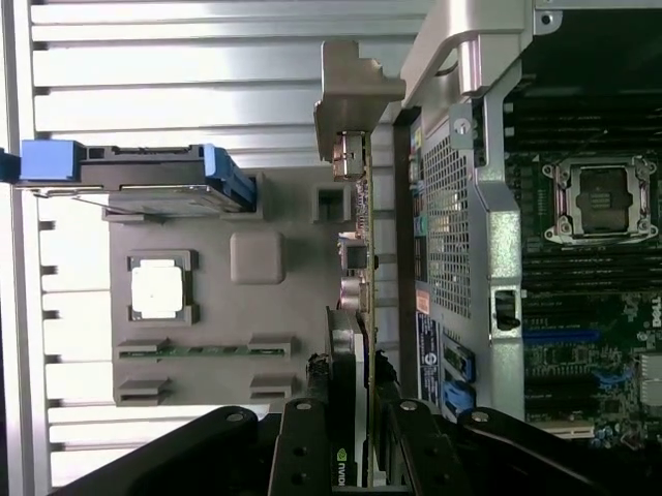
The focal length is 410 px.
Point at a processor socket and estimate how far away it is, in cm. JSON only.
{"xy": [601, 191], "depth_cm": 35.2}
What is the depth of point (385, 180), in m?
0.371
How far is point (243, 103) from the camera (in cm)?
36.8
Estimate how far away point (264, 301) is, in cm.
36.5
